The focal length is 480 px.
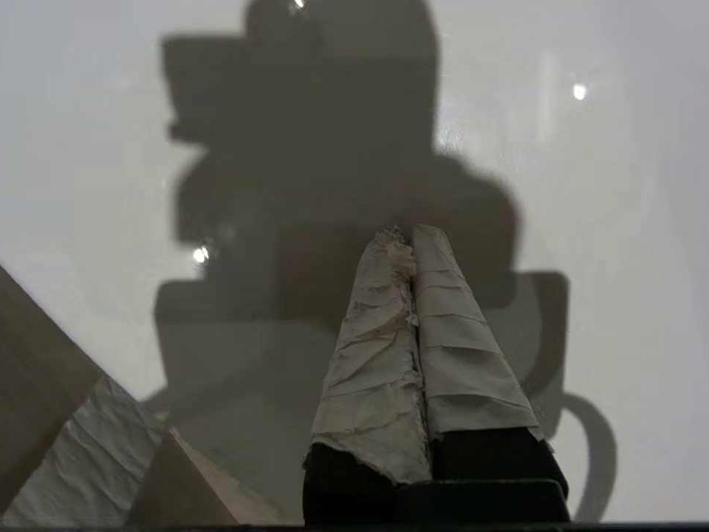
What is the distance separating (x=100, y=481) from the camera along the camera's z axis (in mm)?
443

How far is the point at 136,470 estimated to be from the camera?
49.2cm

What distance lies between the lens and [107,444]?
0.472 meters

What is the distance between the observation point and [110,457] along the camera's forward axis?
1.534ft

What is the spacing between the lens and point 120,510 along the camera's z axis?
45.0 centimetres

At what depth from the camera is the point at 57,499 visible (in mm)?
394

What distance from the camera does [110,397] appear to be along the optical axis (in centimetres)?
50.8
